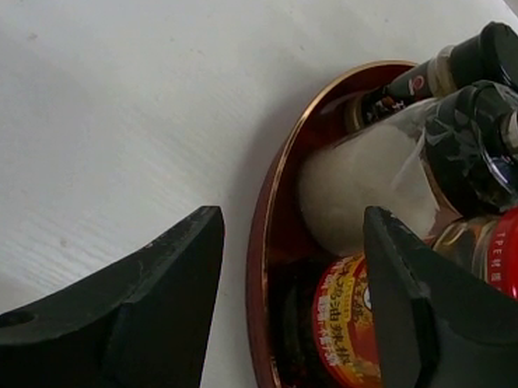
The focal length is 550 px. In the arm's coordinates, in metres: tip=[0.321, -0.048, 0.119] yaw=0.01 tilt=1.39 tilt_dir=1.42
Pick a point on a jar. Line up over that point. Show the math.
Jar: at (461, 156)
Spot straight below the gripper: (123, 281)
Gap right in the picture ≈ 0.082 m
Gap up in the picture ≈ 0.043 m
Picture right, in the arm's axes = (cos(yaw), sin(yaw)) = (cos(0.01), sin(0.01)) = (1.000, 0.010)
Picture up, in the arm's axes = (-sin(yaw), cos(yaw)) = (-0.010, 1.000)
Move = gap right × picture right + gap up × picture up = 0.082 × (1.000, 0.010) + 0.043 × (-0.010, 1.000) = (0.082, 0.044) m
New position = tip + move = (0.321, -0.048) + (0.082, 0.044) = (0.403, -0.004) m
Length of the move = √(0.082² + 0.044²) = 0.093 m
Already lined up (within 0.02 m)? 0.093 ≥ 0.02, so no
